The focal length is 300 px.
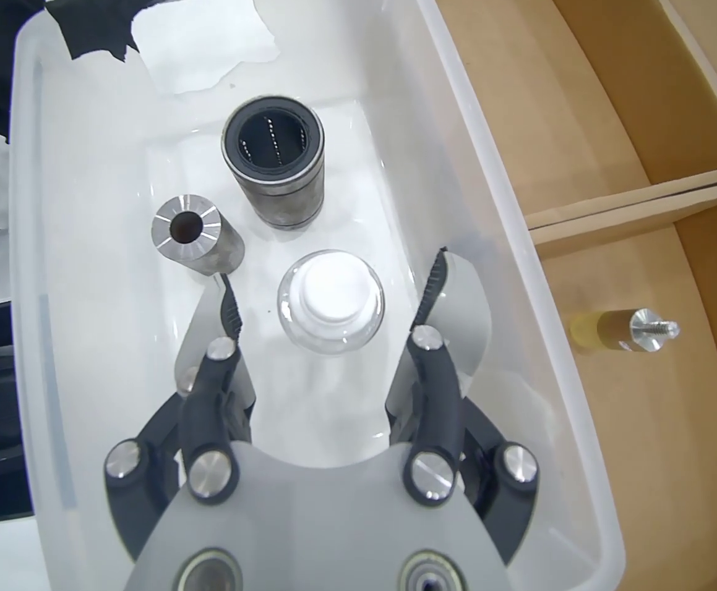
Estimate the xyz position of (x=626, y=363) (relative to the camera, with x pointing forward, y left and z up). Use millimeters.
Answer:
(213, -188, -48)

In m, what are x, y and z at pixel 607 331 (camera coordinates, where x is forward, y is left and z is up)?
(0.184, -0.151, -0.022)

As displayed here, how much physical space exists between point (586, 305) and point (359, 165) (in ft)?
0.628

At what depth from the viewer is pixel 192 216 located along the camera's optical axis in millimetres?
150

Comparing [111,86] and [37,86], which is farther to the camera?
[111,86]

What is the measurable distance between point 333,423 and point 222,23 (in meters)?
0.240

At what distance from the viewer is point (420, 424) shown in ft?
0.229

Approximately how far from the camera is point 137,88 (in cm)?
15.5

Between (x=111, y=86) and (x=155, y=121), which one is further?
(x=155, y=121)

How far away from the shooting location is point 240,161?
0.134 meters

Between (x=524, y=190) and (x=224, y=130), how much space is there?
0.683 ft

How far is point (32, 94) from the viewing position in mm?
107

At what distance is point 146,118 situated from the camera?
0.587ft

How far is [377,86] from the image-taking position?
0.615 ft

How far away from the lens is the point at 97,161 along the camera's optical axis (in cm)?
15.5

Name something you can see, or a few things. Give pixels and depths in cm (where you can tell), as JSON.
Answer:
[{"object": "white cap", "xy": [330, 301]}, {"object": "dark linear bearing", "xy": [274, 161]}, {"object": "smaller slotted steel sleeve", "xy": [196, 235], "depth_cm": 15.5}, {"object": "bin", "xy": [493, 161], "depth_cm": 11.9}]

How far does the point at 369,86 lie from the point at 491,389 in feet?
0.688

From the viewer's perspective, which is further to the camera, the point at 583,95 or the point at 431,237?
the point at 583,95
